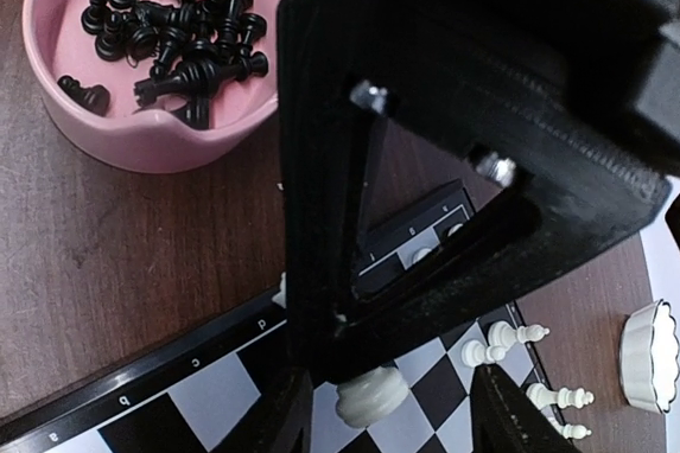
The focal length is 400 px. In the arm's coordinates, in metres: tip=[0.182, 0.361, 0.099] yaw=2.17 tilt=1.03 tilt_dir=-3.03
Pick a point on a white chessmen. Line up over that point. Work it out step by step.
White chessmen: pixel (368, 399)
Where the gripper would land: (392, 386)
Offset right in the image ≈ -0.011 m
Offset up in the image ≈ -0.002 m
Image right, in the arm's axes = (cos(yaw), sin(yaw)) = (cos(2.17), sin(2.17)) = (-0.564, 0.826)
Image up, in the arm's axes = (-sin(yaw), cos(yaw)) = (-0.826, -0.564)
Move = offset right × image right + offset up × image up = -0.011 × (-0.564, 0.826) + (-0.002) × (-0.826, -0.564) = (0.008, -0.008) m
Goal = tip + move = (0.182, 0.361) + (0.008, -0.008) = (0.190, 0.353) m
Length of the move = √(0.008² + (-0.008)²) = 0.011 m
Already lined up (within 0.02 m)? 0.011 < 0.02, so yes
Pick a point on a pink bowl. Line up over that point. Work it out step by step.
Pink bowl: pixel (146, 141)
Where the gripper would land: (392, 386)
Offset right in the image ≈ -0.067 m
Offset up in the image ≈ 0.069 m
Image right, in the arm's axes = (cos(yaw), sin(yaw)) = (cos(2.17), sin(2.17)) = (-0.564, 0.826)
Image up, in the arm's axes = (-sin(yaw), cos(yaw)) = (-0.826, -0.564)
Move = offset right × image right + offset up × image up = -0.067 × (-0.564, 0.826) + 0.069 × (-0.826, -0.564) = (-0.019, -0.094) m
Goal = tip + move = (0.182, 0.361) + (-0.019, -0.094) = (0.163, 0.267) m
Length of the move = √((-0.019)² + (-0.094)²) = 0.096 m
Already lined up (within 0.02 m)? 0.096 ≥ 0.02, so no
